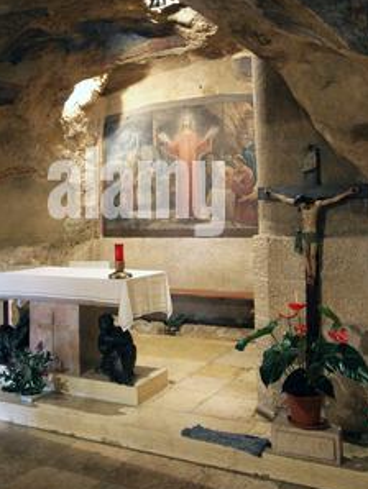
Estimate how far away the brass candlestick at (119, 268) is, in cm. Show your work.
Edges: (108, 275), (132, 275)
Physical size ≈ 24.2 cm
Apparent size = 132 - 108 = 24 px
Focal length ≈ 520 px
Depth = focal length · physical size / apparent size = 520 · 24.2 / 24 = 524.3 cm
